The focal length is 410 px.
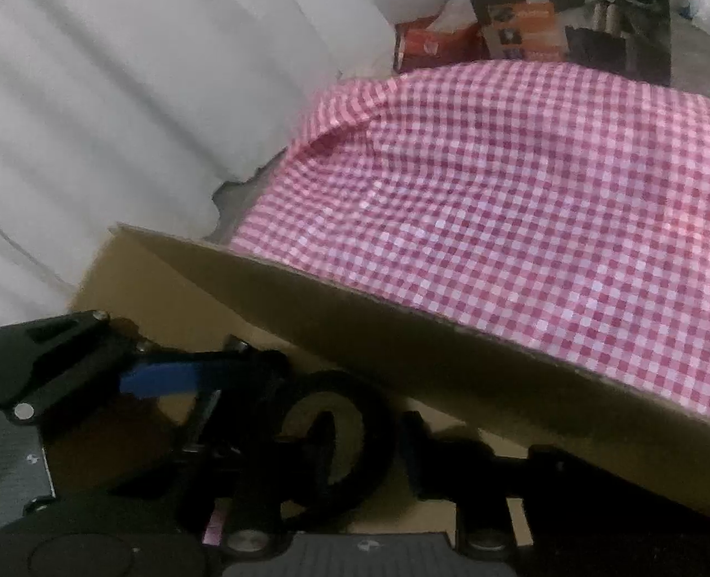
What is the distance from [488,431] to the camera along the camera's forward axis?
0.145 metres

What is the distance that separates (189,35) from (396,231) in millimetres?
933

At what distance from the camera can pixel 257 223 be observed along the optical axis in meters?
0.285

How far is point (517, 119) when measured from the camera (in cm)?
19.9

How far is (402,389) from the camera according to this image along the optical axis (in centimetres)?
15.4

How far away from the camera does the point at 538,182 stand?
0.196 m

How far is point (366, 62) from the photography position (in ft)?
3.690

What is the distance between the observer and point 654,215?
0.158 metres

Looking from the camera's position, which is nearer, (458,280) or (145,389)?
(145,389)

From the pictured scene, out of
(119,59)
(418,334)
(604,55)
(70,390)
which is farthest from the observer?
(119,59)

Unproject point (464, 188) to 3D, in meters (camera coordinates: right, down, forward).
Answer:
(0.060, -0.056, 0.220)

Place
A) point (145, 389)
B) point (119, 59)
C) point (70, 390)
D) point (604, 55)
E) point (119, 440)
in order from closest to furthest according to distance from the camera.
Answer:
point (70, 390) < point (145, 389) < point (119, 440) < point (604, 55) < point (119, 59)

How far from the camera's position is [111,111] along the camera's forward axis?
31.34 inches

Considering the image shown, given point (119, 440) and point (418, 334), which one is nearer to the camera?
point (418, 334)

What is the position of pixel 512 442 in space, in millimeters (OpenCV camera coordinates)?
(59, 57, 138)

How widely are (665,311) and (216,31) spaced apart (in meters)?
1.068

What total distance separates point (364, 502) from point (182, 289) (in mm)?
133

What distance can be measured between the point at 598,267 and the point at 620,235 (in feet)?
0.070

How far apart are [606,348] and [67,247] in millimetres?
1009

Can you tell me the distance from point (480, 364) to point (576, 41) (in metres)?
0.874

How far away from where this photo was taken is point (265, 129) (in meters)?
1.074

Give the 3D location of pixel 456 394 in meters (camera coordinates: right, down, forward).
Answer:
(0.030, 0.030, 0.115)

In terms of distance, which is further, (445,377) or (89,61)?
(89,61)
